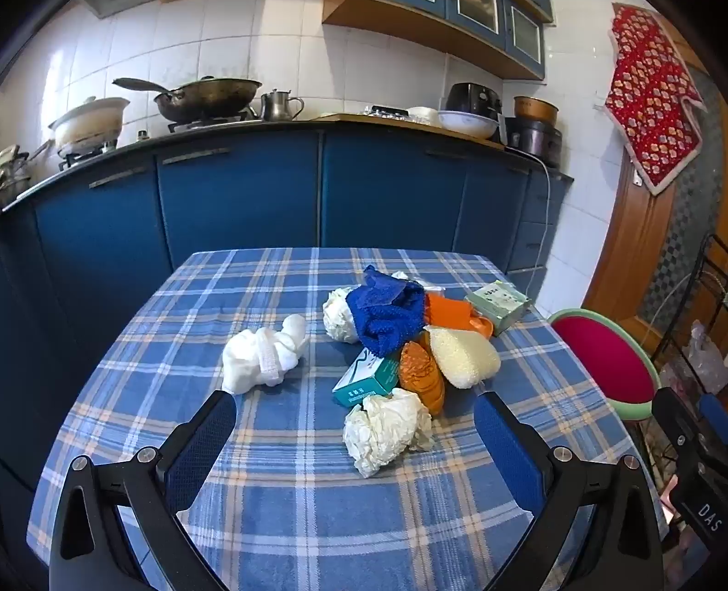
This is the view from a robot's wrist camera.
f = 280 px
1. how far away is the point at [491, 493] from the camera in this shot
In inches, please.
~5.7 in
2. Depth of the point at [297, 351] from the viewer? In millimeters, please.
~214 mm
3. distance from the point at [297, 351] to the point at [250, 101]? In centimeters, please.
~82.2 cm
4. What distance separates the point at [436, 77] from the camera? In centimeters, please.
~103.8 cm
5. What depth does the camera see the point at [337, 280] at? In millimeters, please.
~393 mm
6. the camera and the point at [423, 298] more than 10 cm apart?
yep
